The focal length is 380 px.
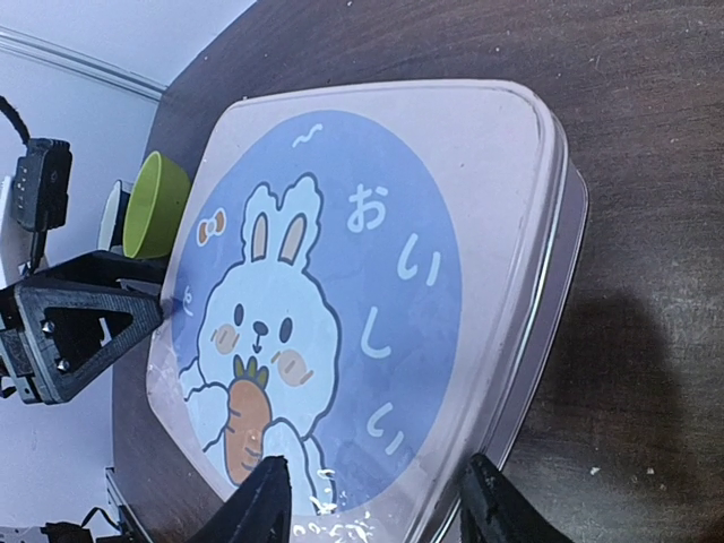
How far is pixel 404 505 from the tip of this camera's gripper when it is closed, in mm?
16

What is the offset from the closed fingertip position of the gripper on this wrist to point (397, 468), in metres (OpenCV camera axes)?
(0.007, 0.002, 0.007)

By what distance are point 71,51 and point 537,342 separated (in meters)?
0.808

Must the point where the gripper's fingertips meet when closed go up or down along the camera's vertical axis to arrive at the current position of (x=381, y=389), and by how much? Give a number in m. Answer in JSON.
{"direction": "up", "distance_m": 0.020}

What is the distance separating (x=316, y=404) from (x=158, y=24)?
0.618 metres

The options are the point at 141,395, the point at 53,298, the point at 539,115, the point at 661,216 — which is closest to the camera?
the point at 539,115

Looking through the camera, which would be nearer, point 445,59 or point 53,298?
point 53,298

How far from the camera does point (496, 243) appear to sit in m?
0.092

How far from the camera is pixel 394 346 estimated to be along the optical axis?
0.107 m

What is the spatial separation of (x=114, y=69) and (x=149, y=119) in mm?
129

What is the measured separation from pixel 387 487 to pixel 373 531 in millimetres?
17

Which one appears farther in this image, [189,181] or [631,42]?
[189,181]

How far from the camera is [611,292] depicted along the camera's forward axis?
11.9cm

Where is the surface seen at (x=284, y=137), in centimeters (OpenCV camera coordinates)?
(-3.5, -5.6, 15.5)

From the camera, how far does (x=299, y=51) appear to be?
0.935 ft

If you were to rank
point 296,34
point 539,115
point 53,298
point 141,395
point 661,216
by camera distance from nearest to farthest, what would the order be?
point 539,115 → point 661,216 → point 53,298 → point 296,34 → point 141,395

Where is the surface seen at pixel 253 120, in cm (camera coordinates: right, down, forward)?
(-5.6, -7.3, 17.3)

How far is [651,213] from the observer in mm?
112

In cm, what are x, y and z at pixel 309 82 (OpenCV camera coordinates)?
(-4.4, -14.0, 26.3)

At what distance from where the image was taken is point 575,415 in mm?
120

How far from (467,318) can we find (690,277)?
8.7cm

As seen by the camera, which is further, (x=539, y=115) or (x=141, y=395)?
(x=141, y=395)

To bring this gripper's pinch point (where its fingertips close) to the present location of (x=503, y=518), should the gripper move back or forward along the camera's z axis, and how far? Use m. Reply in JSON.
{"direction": "back", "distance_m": 0.031}

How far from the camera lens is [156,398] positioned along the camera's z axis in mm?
198

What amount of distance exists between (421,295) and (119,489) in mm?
667

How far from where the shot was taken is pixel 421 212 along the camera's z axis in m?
0.108

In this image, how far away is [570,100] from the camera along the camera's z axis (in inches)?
5.40
